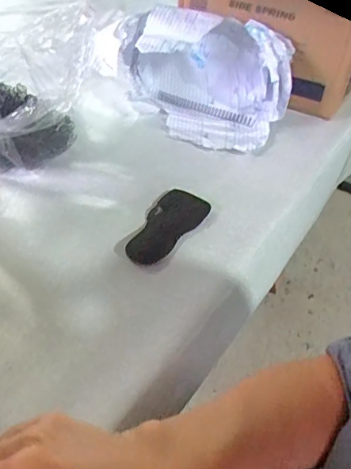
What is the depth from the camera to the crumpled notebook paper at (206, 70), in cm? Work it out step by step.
Opposite edges: (95, 59), (291, 94)
Actual size across the view ≈ 30.3 cm
Size in the image = √((291 - 95)² + (94 - 59)²) = 199 px
Focal length ≈ 460 px
Distance from the camera = focal length × actual size / size in the image = 460 × 30.3 / 199 = 70.0 cm
